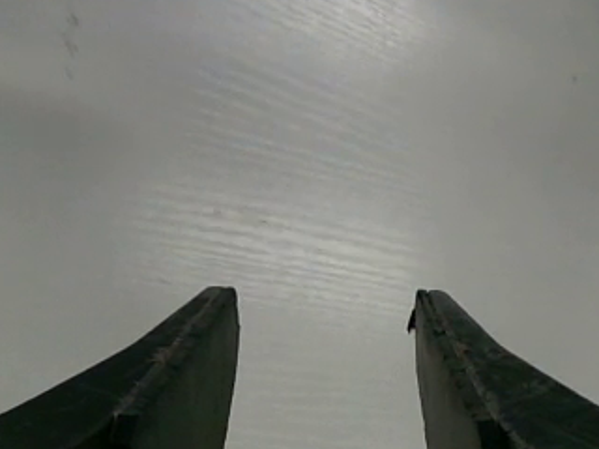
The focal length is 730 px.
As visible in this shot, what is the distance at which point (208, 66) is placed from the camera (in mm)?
224

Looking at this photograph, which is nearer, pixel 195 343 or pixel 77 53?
pixel 195 343

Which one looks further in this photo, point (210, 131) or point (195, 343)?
point (210, 131)

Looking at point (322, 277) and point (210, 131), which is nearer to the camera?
point (210, 131)

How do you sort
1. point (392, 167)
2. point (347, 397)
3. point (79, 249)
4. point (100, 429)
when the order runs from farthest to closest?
point (347, 397)
point (392, 167)
point (79, 249)
point (100, 429)

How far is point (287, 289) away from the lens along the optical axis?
263mm

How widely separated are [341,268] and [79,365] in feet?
0.312

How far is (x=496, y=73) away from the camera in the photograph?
0.857 ft

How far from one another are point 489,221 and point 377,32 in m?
0.092

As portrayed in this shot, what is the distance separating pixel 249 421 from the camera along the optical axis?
279 mm

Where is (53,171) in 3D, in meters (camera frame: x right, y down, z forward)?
(-0.072, -0.016, 0.219)

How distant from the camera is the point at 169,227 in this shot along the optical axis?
23.9 cm

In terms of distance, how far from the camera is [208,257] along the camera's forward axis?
0.247m

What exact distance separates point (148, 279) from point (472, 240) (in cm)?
12.5

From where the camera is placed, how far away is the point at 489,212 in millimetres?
283

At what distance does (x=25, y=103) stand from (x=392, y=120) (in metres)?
0.117

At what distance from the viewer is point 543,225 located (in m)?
0.296

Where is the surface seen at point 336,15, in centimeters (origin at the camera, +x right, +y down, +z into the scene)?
(1.2, -6.6, 23.2)

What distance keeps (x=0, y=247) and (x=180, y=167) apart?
0.189 feet

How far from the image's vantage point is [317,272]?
0.869ft

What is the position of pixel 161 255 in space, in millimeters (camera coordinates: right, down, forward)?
(-44, 10, 241)

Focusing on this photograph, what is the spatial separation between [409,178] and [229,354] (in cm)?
12.9

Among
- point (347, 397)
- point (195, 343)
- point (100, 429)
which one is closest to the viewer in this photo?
point (100, 429)
